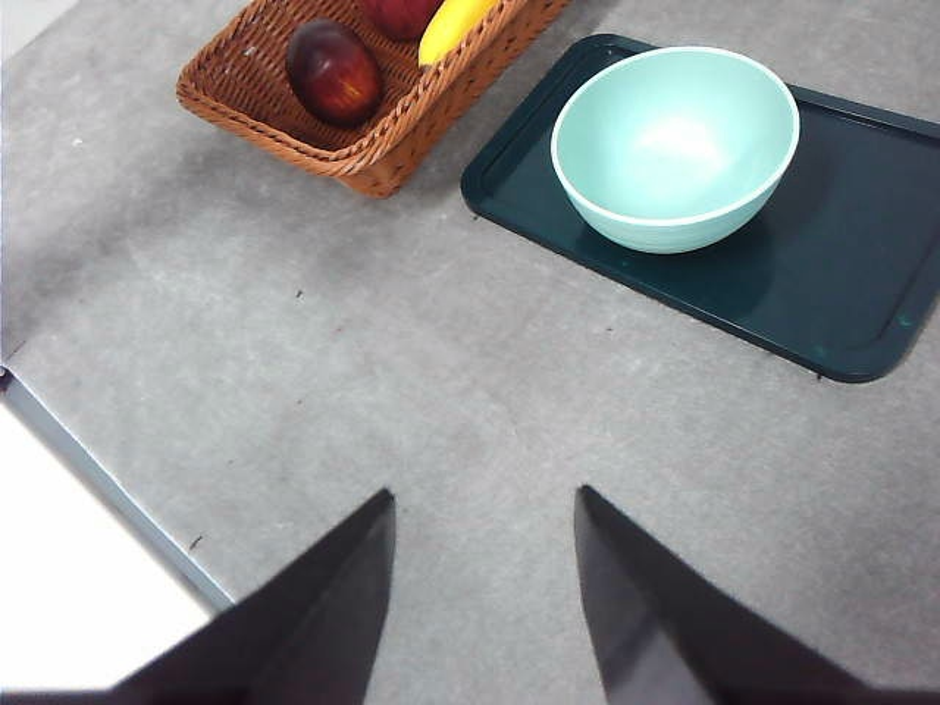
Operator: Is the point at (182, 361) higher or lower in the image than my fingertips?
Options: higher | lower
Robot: higher
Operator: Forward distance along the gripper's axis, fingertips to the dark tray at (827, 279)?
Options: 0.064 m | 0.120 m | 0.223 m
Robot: 0.223 m
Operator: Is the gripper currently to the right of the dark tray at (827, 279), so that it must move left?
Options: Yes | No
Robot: No
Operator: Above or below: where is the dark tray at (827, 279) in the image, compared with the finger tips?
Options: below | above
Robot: above
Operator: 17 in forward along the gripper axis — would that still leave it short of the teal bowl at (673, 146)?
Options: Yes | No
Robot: No
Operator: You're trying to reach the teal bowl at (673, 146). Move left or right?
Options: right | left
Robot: right
